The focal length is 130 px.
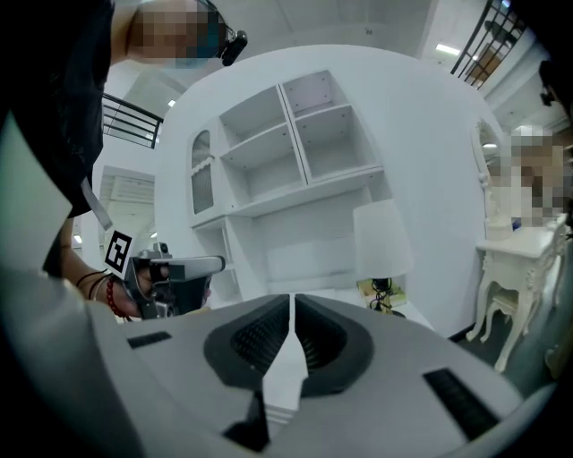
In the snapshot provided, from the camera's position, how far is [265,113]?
704 millimetres

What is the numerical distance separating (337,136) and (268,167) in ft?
1.463

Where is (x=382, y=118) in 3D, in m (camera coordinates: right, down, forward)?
(0.370, -0.428, 0.380)

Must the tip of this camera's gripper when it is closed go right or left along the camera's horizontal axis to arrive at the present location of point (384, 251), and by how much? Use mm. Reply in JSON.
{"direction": "right", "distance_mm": 216}

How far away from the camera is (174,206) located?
1117 millimetres

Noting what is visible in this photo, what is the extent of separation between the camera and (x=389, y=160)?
38.6cm

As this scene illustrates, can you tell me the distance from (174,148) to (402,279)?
2259 millimetres

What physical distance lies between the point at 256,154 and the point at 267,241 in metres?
0.511

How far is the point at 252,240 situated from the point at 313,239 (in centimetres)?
34.7

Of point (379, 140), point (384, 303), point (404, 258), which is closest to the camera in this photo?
point (404, 258)

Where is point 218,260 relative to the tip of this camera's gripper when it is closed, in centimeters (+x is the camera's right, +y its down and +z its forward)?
(-9.5, -0.4, 7.6)

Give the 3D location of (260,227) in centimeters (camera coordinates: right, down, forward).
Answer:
(-16.9, 0.3, 81.9)

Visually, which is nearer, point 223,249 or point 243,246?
point 243,246

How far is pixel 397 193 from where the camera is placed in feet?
1.249

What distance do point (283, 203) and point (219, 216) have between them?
1.030ft

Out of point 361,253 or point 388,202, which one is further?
point 361,253

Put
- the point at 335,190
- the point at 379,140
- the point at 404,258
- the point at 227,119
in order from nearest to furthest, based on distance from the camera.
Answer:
the point at 404,258 < the point at 379,140 < the point at 335,190 < the point at 227,119

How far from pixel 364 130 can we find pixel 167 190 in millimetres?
1797

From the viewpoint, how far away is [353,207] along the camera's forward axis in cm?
65.3

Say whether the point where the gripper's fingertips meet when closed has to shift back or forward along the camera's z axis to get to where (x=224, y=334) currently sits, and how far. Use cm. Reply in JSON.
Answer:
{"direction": "back", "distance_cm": 6.2}

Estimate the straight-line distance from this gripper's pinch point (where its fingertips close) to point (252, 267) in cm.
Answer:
65.2

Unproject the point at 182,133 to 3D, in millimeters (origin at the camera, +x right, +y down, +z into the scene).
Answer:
(-1249, -1100, 1154)

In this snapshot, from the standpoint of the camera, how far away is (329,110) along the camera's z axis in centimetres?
45.0

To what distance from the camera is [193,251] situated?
1006 millimetres

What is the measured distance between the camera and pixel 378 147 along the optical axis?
39.8 cm

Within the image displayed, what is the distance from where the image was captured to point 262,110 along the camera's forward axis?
2.225ft

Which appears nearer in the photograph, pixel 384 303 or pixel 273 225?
pixel 384 303
